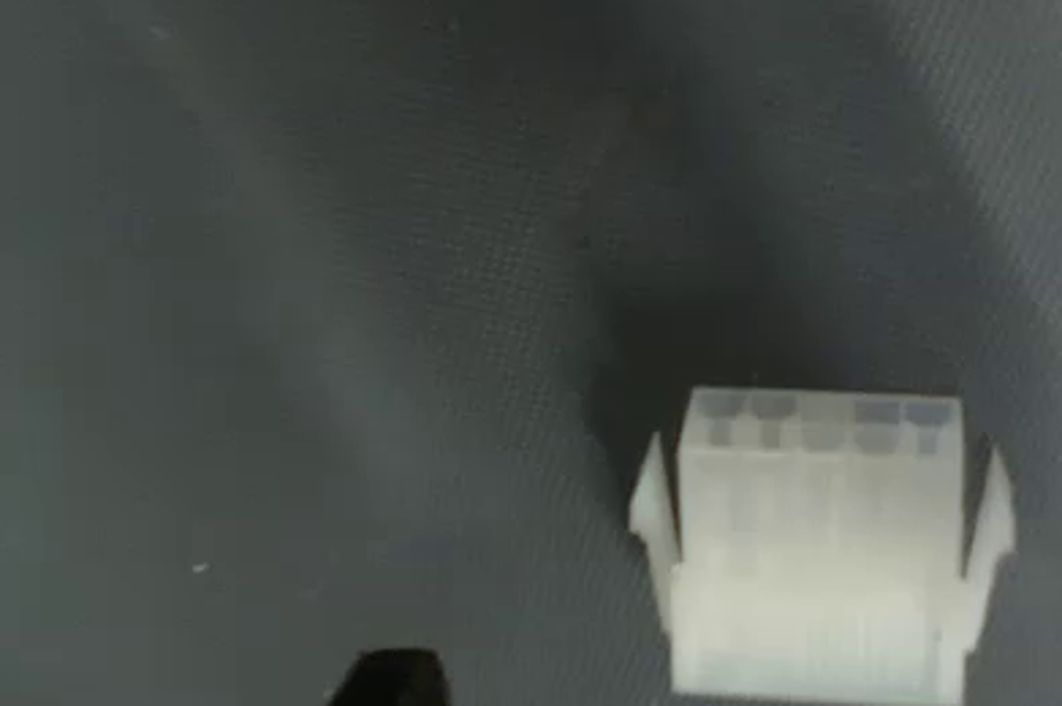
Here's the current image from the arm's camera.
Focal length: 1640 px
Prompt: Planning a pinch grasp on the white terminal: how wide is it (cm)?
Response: 3.0cm

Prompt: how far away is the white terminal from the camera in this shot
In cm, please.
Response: 13.3cm

